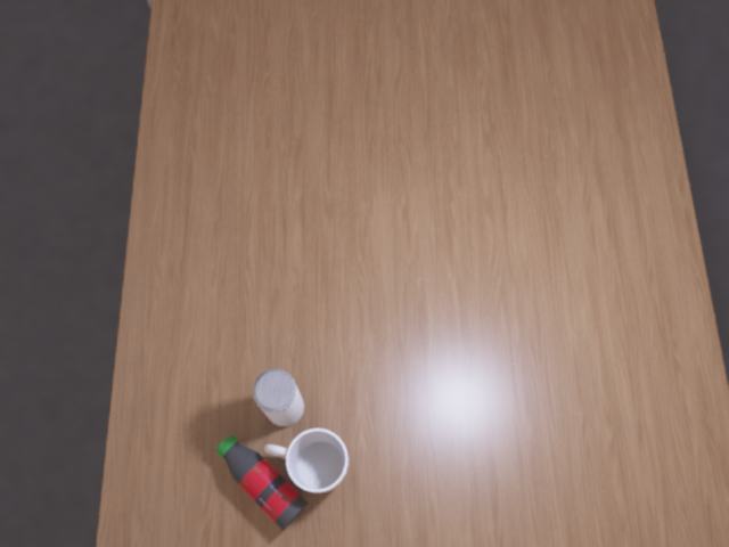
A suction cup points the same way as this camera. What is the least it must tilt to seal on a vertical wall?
About 70°
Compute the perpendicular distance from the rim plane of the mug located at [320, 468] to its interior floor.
About 0.08 metres
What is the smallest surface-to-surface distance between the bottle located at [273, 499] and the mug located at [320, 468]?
About 0.01 metres
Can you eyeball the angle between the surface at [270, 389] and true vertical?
About 90°
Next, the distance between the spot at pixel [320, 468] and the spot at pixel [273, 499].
About 0.08 metres
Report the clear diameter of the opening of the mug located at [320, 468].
About 0.07 metres
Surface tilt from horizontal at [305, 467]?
About 0°
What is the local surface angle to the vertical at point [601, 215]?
About 90°
